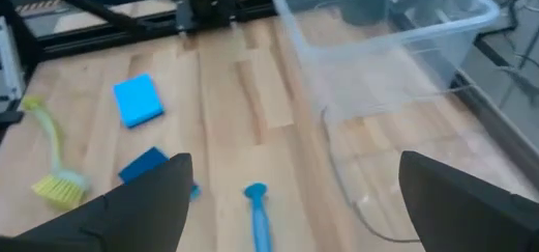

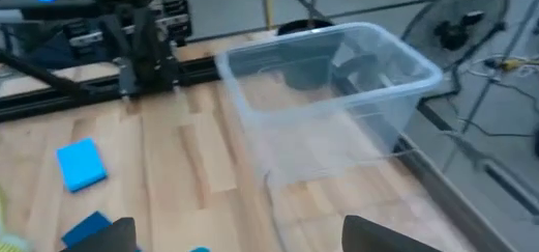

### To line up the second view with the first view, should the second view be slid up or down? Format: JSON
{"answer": "up"}

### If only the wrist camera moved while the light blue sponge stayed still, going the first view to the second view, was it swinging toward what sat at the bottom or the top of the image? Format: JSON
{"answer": "the top"}

